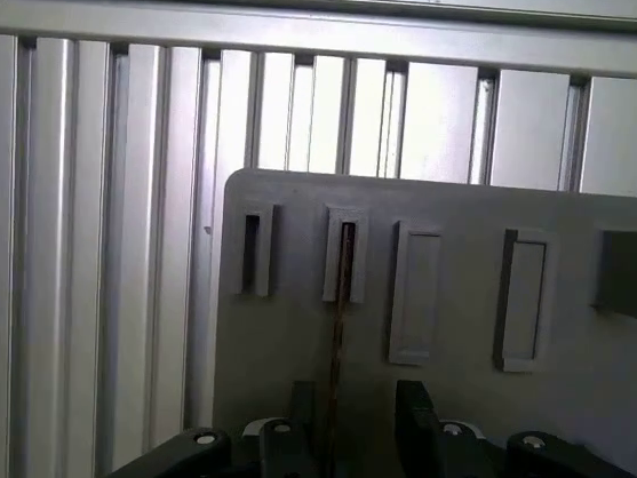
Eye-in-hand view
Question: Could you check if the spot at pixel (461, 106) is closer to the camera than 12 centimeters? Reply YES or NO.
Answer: NO

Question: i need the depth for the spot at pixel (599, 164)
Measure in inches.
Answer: 8 inches

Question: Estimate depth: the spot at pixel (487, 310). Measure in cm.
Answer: 19 centimeters

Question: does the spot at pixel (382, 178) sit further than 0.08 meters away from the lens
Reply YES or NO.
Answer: YES

